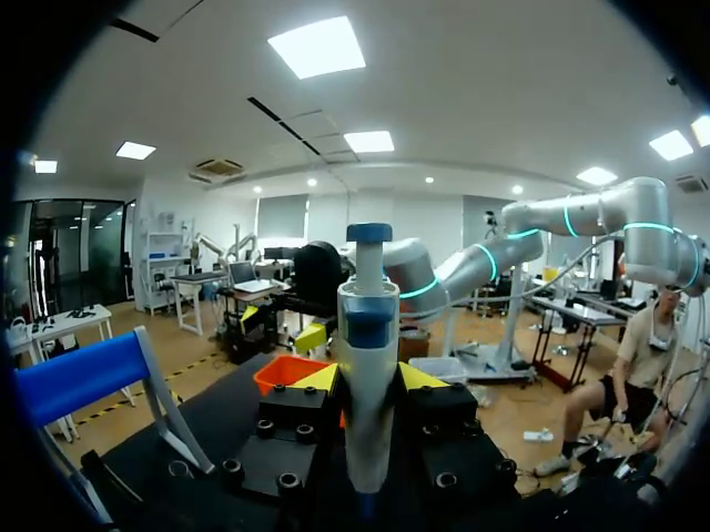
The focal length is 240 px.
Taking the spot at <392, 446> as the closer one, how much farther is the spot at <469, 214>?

4.43 meters

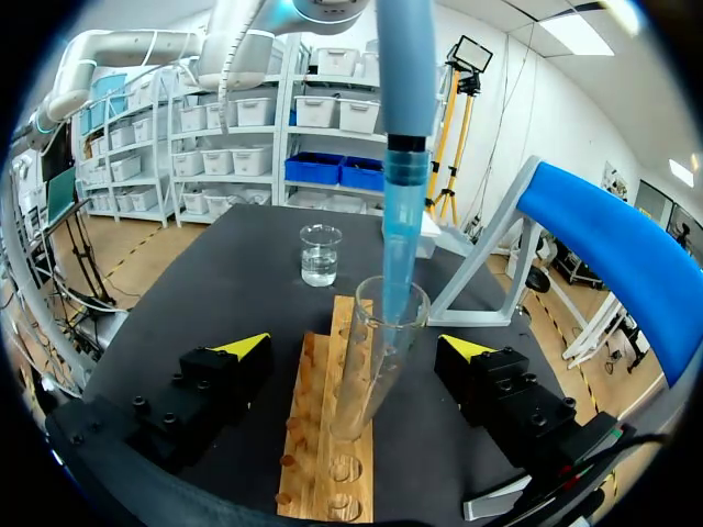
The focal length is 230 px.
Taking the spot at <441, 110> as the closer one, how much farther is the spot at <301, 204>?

0.54 meters

